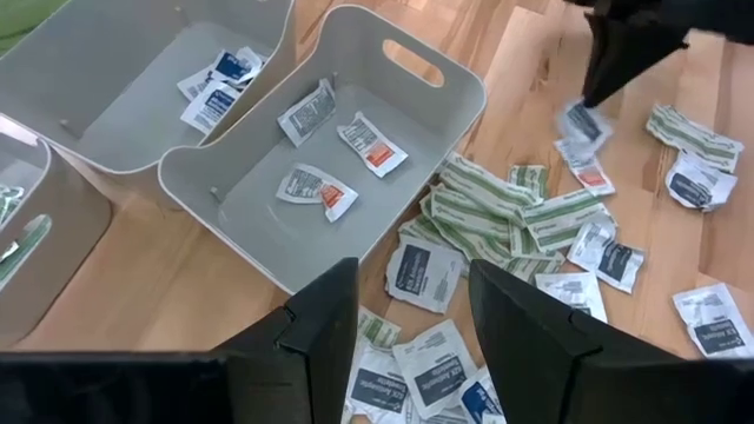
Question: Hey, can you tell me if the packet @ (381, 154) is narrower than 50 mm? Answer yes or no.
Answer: Yes

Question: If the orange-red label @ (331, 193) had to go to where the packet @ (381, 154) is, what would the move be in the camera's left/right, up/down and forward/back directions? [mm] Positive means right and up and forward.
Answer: [40, 34, 16]

